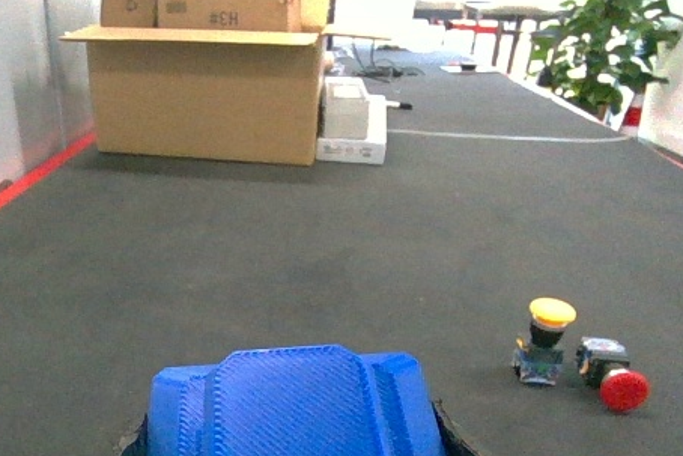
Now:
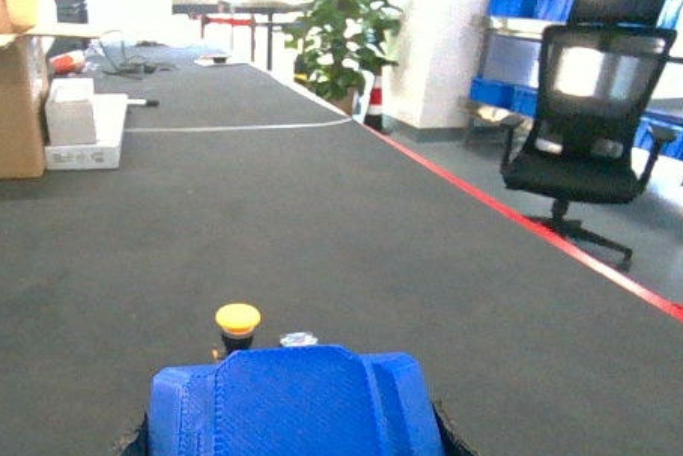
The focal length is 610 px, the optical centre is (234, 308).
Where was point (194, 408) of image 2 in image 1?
moved
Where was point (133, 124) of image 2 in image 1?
[391, 124]
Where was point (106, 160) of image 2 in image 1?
[372, 155]
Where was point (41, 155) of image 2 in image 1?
[314, 145]
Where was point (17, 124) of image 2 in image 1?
[302, 114]
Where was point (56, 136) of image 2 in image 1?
[329, 129]
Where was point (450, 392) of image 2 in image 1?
out of view
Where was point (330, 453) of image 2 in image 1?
on the gripper
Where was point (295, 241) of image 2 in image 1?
[576, 253]
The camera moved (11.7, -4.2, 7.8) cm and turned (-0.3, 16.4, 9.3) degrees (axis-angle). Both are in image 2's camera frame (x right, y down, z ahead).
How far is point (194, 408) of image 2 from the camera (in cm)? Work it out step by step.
In image 1: it moved, so can't triangulate
Depth ≈ 8.8 cm
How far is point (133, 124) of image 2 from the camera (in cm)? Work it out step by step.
In image 1: (391, 124)
Lens distortion: small
Corrected for the turn = (391, 124) rotated by (0.3, -16.4, -9.3) degrees = (183, 117)
Shift in x = 183 − 133 = 50 px
Pixels from centre = 183 − 234 = -51 px
Depth = (focal length × move right − pixels from centre × move ahead) ÷ shift = (610 × 11.7 − (-51) × 7.8) ÷ 50 = (7137 − (-397.8)) ÷ 50 = 7534.8 ÷ 50 = 150.7 cm
